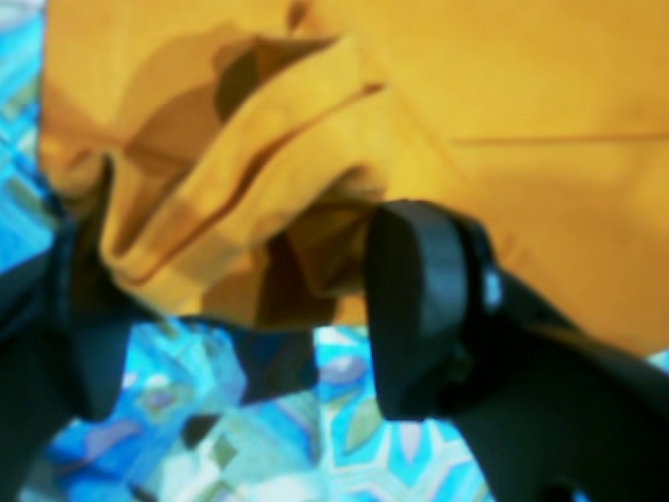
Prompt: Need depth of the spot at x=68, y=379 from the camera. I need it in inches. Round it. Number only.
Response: 3

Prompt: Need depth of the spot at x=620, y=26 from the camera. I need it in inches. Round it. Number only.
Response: 8

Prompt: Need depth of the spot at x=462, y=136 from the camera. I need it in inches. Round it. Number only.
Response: 6

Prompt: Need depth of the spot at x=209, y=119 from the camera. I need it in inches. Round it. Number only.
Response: 5

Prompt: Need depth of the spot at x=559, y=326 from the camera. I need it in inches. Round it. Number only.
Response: 3

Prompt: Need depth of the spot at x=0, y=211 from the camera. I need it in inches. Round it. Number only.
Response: 4

